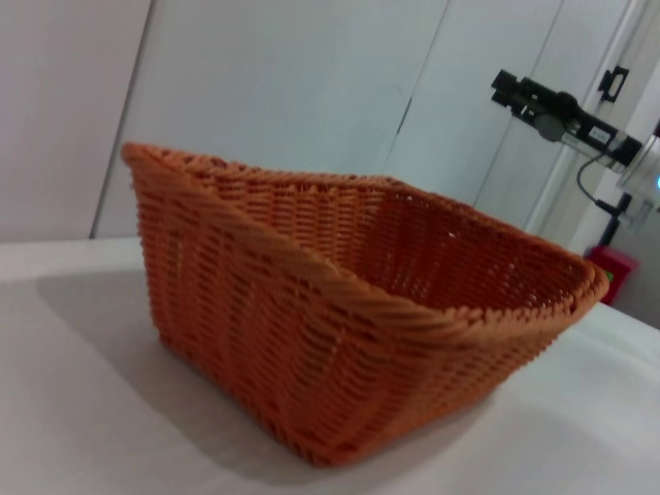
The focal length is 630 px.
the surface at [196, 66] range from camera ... 490 millimeters
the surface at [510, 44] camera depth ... 867 millimeters
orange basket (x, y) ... [339, 309]
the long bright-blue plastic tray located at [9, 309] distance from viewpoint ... not in the image
